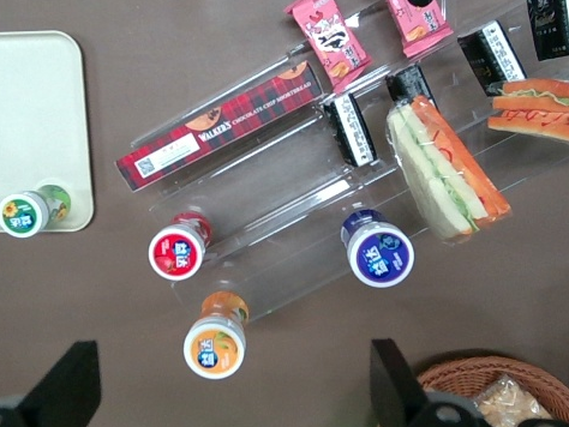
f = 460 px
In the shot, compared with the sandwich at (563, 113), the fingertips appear lower.
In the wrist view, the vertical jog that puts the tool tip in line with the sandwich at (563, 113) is 0.08 m up.
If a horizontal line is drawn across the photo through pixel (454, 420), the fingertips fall above it.
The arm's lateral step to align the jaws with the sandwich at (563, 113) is 0.26 m right.
